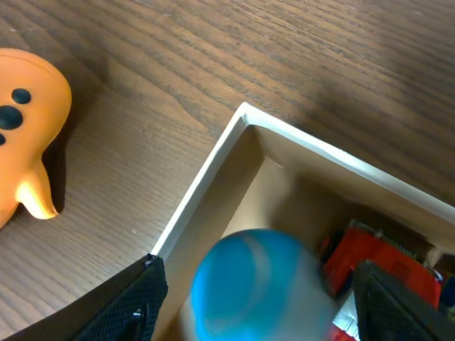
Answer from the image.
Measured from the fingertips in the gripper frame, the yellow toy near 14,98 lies 5in left, 1in up and 4in forward.
